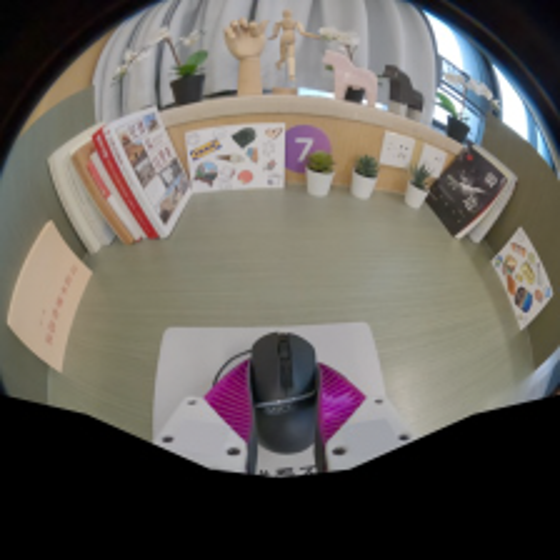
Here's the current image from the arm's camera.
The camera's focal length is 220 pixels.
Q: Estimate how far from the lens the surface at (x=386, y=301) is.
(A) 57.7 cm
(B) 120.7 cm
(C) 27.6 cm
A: C
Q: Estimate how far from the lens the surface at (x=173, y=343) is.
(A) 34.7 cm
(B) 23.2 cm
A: B
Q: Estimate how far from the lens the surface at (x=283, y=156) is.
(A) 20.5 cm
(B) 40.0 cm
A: B
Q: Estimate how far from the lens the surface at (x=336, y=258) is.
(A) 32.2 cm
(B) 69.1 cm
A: A
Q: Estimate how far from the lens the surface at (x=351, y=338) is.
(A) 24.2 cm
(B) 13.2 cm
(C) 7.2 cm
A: A
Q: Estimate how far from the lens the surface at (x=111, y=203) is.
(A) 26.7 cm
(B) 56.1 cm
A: A
